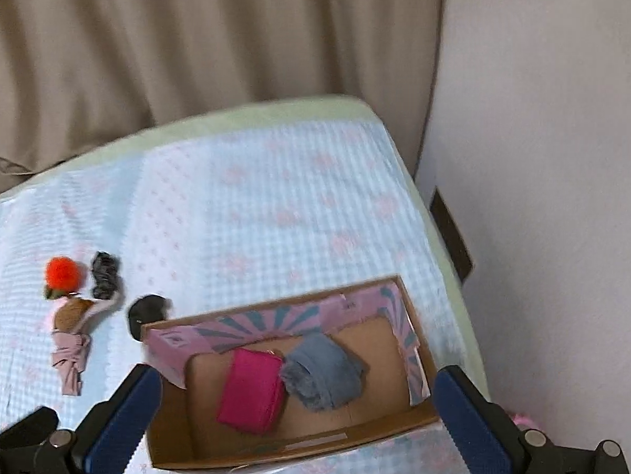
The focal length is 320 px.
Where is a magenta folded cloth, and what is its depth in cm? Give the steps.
Position in the image: (250, 391)
Edge pixels: (223, 384), (284, 399)
Size in the image = sqrt((284 - 223)**2 + (399 - 384)**2) = 63 px
True size ~ 7.2 cm
Depth = focal length * true size / size in the image = 320 * 7.2 / 63 = 36.6 cm
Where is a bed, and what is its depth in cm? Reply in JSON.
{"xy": [252, 191], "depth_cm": 55.5}
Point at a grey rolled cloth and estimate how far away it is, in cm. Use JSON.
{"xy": [322, 377], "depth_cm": 32.5}
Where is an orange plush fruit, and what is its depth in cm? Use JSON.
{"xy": [63, 272], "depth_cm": 47.0}
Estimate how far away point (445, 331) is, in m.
0.389
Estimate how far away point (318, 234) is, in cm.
49.0
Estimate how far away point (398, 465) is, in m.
0.321
